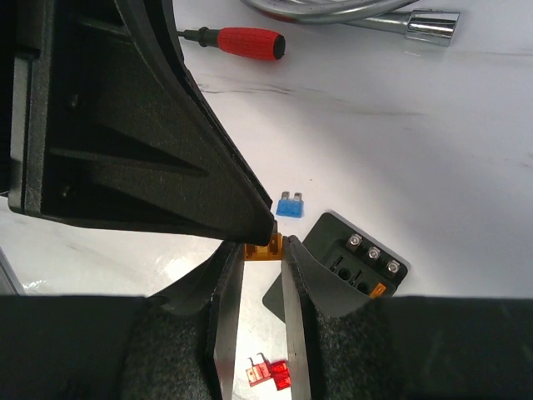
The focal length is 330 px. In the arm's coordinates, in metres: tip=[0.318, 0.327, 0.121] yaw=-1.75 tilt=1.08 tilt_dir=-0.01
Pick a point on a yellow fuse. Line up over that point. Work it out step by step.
Yellow fuse: pixel (271, 252)
Going straight down, the gripper lands at: (256, 241)
Offset right in the picture: about 0.006 m
Offset up in the picture: about -0.004 m
Picture right, in the arm's axes = (cos(yaw), sin(yaw)) = (cos(-1.75), sin(-1.75)) = (-0.178, -0.984)
Picture up, in the arm's axes = (-sin(yaw), cos(yaw)) = (0.984, -0.178)
Move = offset right * picture right + offset up * picture up = 0.006 * (-0.178, -0.984) + (-0.004) * (0.984, -0.178) = (-0.005, -0.005) m
Goal = tip + move = (0.318, 0.327) + (-0.005, -0.005) = (0.313, 0.322) m
Distance to move = sqrt((-0.005)^2 + (-0.005)^2) = 0.007 m
Lined up before the move (within 0.02 m)? 0.007 < 0.02, so yes
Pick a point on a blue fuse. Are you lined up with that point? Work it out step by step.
Blue fuse: pixel (289, 207)
Going straight down, the gripper lands at: (256, 241)
Offset right in the picture: about -0.010 m (measured parallel to the ground, though from here the point appears right of the landing spot)
Offset up in the picture: about 0.032 m
Picture right, in the arm's axes = (cos(yaw), sin(yaw)) = (cos(-1.75), sin(-1.75)) = (-0.178, -0.984)
Picture up, in the arm's axes = (-sin(yaw), cos(yaw)) = (0.984, -0.178)
Move = offset right * picture right + offset up * picture up = -0.010 * (-0.178, -0.984) + 0.032 * (0.984, -0.178) = (0.033, 0.004) m
Goal = tip + move = (0.318, 0.327) + (0.033, 0.004) = (0.351, 0.331) m
Distance to move = sqrt(0.033^2 + 0.004^2) = 0.033 m
Lined up (within 0.02 m)? 0.033 >= 0.02, so no
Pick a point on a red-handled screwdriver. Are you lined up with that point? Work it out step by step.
Red-handled screwdriver: pixel (254, 43)
Going straight down, the gripper lands at: (256, 241)
Offset right in the picture: about -0.031 m
Offset up in the picture: about 0.160 m
Picture right, in the arm's axes = (cos(yaw), sin(yaw)) = (cos(-1.75), sin(-1.75)) = (-0.178, -0.984)
Picture up, in the arm's axes = (-sin(yaw), cos(yaw)) = (0.984, -0.178)
Move = offset right * picture right + offset up * picture up = -0.031 * (-0.178, -0.984) + 0.160 * (0.984, -0.178) = (0.163, 0.002) m
Goal = tip + move = (0.318, 0.327) + (0.163, 0.002) = (0.481, 0.329) m
Distance to move = sqrt(0.163^2 + 0.002^2) = 0.163 m
Lined up (within 0.02 m)? 0.163 >= 0.02, so no
